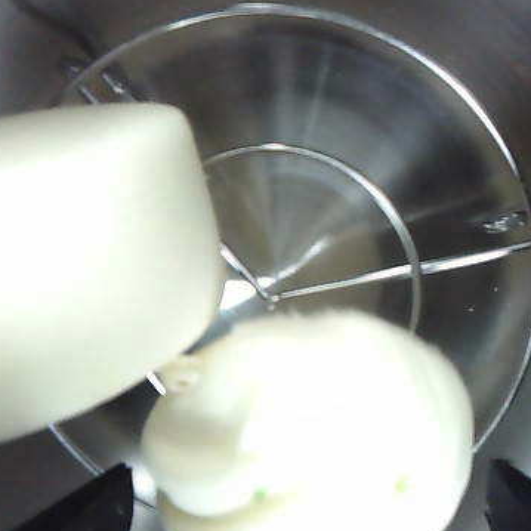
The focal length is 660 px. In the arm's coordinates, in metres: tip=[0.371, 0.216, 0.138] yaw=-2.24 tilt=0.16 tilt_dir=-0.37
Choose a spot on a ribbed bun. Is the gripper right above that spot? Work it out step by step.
Ribbed bun: at (312, 444)
Going straight down, the gripper lands at: (314, 485)
Gap right in the image ≈ 0.000 m
Gap up in the image ≈ 0.011 m
Image right, in the arm's axes = (cos(yaw), sin(yaw)) = (cos(-2.24), sin(-2.24)) = (-0.620, -0.784)
Image up, in the arm's axes = (-sin(yaw), cos(yaw)) = (0.784, -0.620)
Move = gap right · image right + gap up · image up = 0.000 · (-0.620, -0.784) + 0.011 · (0.784, -0.620) = (0.009, -0.007) m
Target = tip + move = (0.371, 0.216) + (0.009, -0.007) = (0.380, 0.209) m
Length of the move = √(0.009² + (-0.007)²) = 0.011 m
Lined up (within 0.02 m)? 0.011 < 0.02, so yes
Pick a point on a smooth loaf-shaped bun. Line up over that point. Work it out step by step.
Smooth loaf-shaped bun: at (3, 298)
Going straight down, the gripper lands at: (314, 485)
Gap right in the image ≈ -0.040 m
Gap up in the image ≈ 0.040 m
Image right, in the arm's axes = (cos(yaw), sin(yaw)) = (cos(-2.24), sin(-2.24)) = (-0.620, -0.784)
Image up, in the arm's axes = (-sin(yaw), cos(yaw)) = (0.784, -0.620)
Move = gap right · image right + gap up · image up = -0.040 · (-0.620, -0.784) + 0.040 · (0.784, -0.620) = (0.056, 0.007) m
Target = tip + move = (0.371, 0.216) + (0.056, 0.007) = (0.427, 0.223) m
Length of the move = √(0.056² + 0.007²) = 0.056 m
Lined up before moving (within 0.02 m)? 0.056 ≥ 0.02, so no
